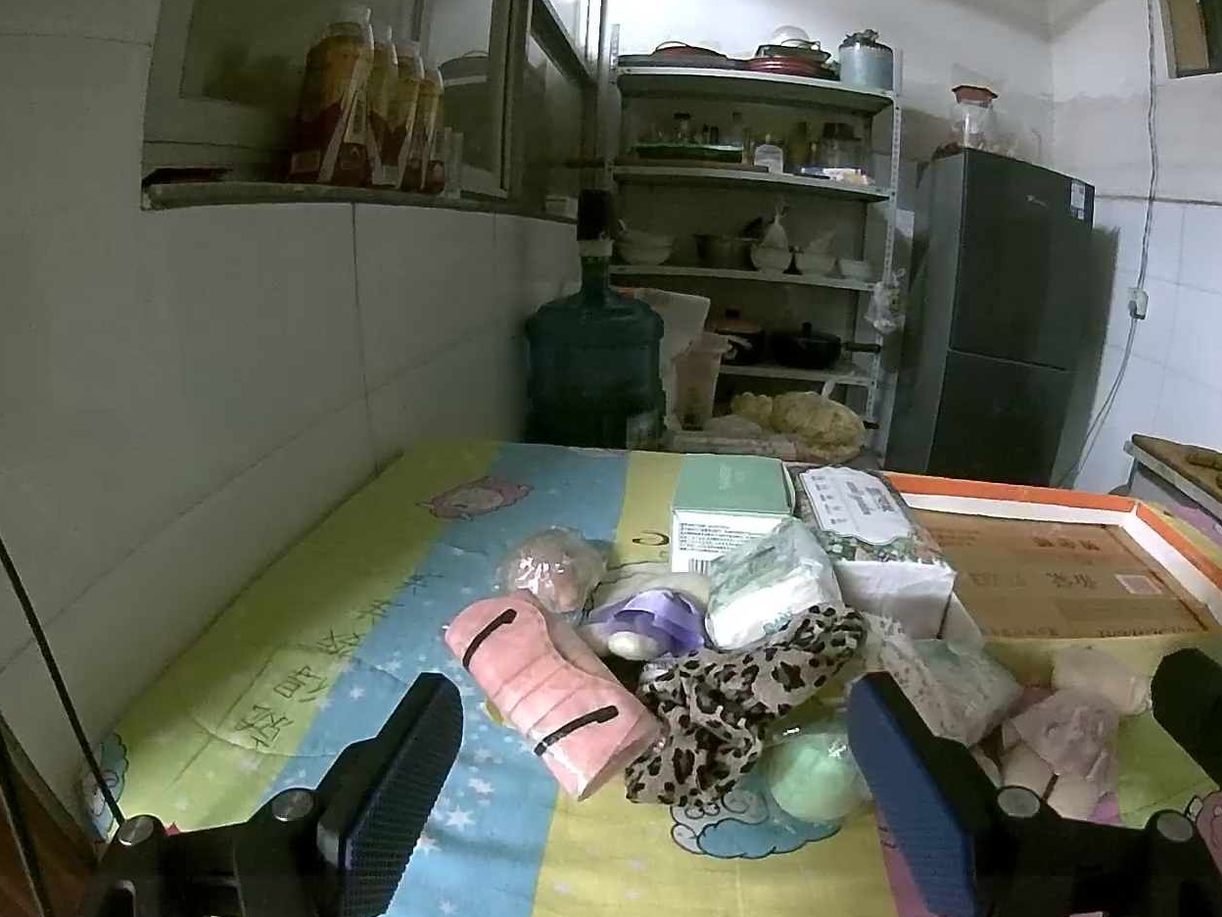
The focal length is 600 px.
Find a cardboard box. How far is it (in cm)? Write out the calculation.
Position in the image: (726, 503)
Opposite edges: (671, 511), (788, 516)
Size in the image = sqrt((788 - 671)^2 + (516 - 511)^2) = 117 px
Actual size ≈ 6.3 cm
Distance = focal length * actual size / size in the image = 600 * 6.3 / 117 = 32.3 cm
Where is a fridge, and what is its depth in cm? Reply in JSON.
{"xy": [1009, 282], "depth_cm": 165.2}
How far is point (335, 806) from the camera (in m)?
0.068
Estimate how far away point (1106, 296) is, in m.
1.678
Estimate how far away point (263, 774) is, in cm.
21.1
